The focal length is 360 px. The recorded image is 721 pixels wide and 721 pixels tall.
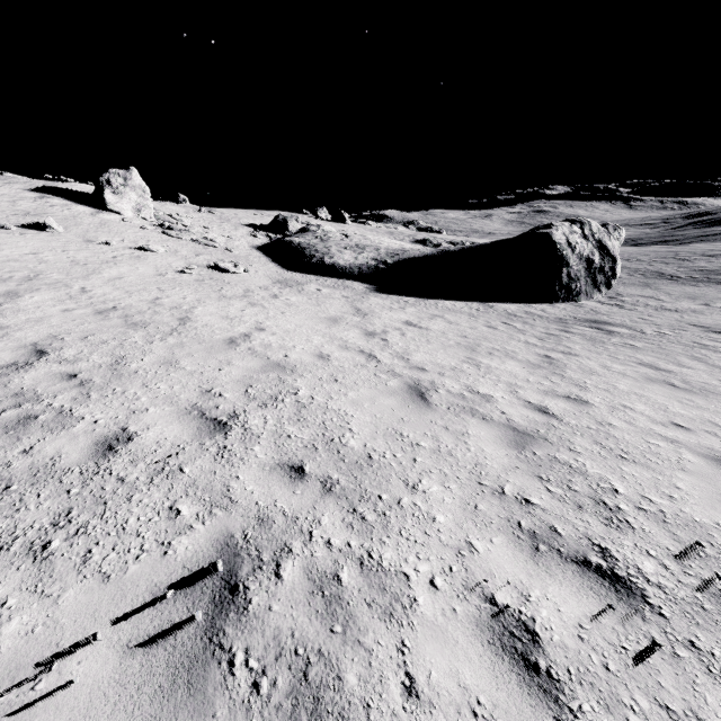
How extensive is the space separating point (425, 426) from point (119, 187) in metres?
28.8

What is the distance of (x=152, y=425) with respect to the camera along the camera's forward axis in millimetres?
4332

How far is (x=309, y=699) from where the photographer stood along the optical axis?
1922 millimetres

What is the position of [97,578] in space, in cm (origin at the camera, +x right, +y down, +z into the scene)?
(-180, 149, 246)

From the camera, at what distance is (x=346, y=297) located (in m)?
16.0

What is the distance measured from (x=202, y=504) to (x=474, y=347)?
797 centimetres

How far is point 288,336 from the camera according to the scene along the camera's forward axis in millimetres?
8672

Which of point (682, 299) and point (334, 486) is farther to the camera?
point (682, 299)

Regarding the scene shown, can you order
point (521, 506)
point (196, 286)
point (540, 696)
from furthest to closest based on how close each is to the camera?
point (196, 286) → point (521, 506) → point (540, 696)

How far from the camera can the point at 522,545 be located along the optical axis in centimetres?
303

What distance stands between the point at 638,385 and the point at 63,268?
17356 mm

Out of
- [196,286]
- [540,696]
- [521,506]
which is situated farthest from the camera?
[196,286]

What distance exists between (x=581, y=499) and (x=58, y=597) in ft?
14.4

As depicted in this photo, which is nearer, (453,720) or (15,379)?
(453,720)

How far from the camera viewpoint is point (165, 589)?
2.43 meters

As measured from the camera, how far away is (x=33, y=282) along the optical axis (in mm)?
10758

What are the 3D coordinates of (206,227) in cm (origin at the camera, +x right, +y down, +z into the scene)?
(-1187, -1031, 2783)

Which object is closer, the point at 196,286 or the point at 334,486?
the point at 334,486

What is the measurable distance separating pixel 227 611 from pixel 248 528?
69cm

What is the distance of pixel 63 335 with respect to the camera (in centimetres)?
712

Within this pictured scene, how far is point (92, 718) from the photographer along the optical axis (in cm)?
178

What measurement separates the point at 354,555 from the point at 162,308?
9524 millimetres

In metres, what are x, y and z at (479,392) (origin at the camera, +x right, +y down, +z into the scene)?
(2.07, 0.56, 6.29)
